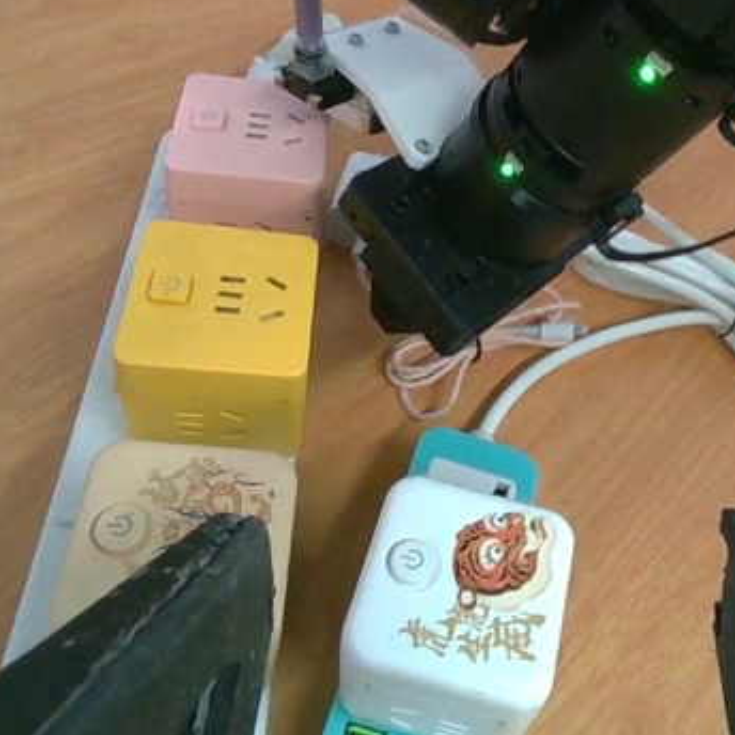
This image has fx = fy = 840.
To avoid the teal strip at (464, 462), the gripper should sidestep right.
Toward the teal strip at (464, 462), the white tiger-print socket cube at (464, 605) must move in the image in this vertical direction: up.
